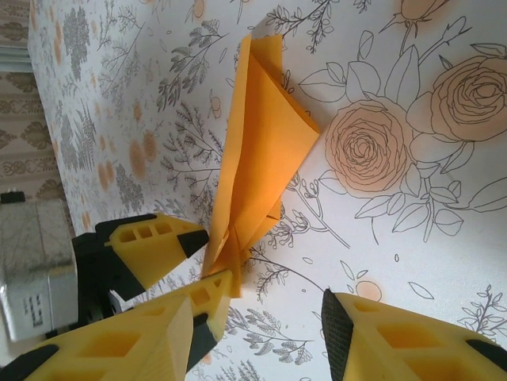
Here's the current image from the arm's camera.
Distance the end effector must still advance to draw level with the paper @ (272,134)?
3.4 inches
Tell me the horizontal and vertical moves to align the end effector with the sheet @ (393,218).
right: 2.2 inches; up: 0.3 inches
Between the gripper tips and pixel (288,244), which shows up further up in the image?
pixel (288,244)
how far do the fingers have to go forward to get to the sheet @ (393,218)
1.5 inches
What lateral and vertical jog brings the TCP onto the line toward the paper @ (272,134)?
right: 0.3 inches; up: 1.2 inches
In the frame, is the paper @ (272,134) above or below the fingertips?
above
